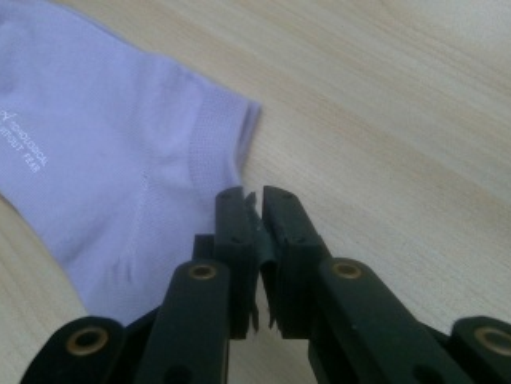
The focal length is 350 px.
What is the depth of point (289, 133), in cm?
13.9
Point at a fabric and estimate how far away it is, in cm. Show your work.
Location: (101, 133)
Opposite edges: (9, 199), (173, 61)
Size in the image = sqrt((173 - 9)**2 + (199 - 61)**2) = 214 px
Real size ~ 9.2 cm
Distance from the camera = focal length * real size / size in the image = 350 * 9.2 / 214 = 15.0 cm
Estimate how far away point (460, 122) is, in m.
0.13
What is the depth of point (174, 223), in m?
0.12
